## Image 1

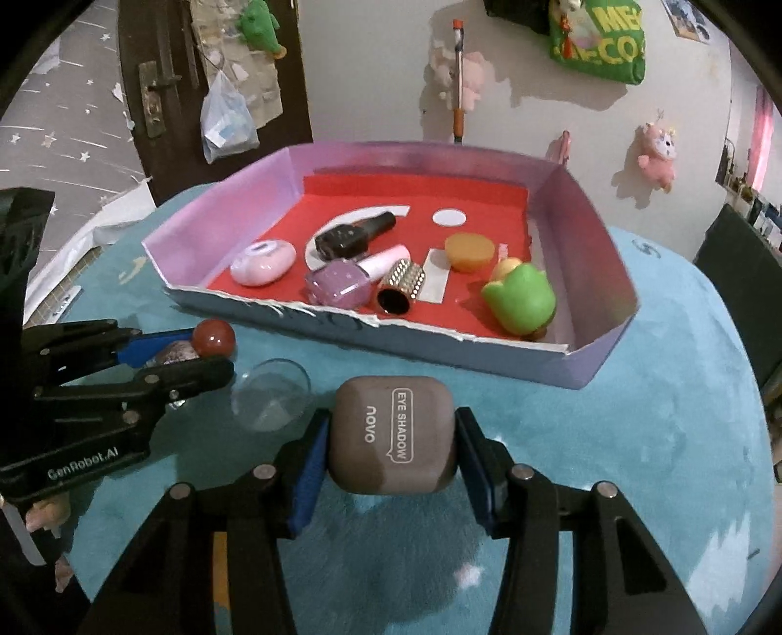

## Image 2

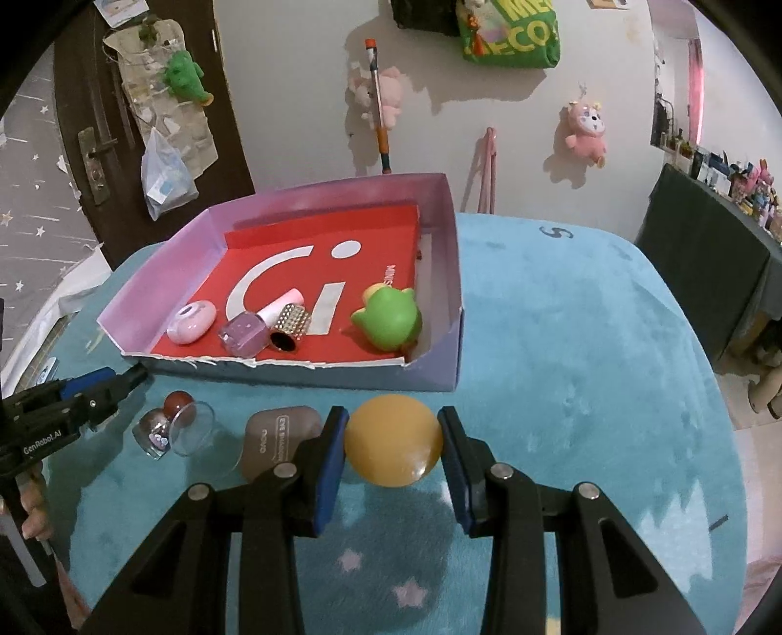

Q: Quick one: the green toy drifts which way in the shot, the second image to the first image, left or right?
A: right
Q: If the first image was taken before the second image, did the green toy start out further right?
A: yes
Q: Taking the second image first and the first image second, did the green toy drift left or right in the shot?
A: right
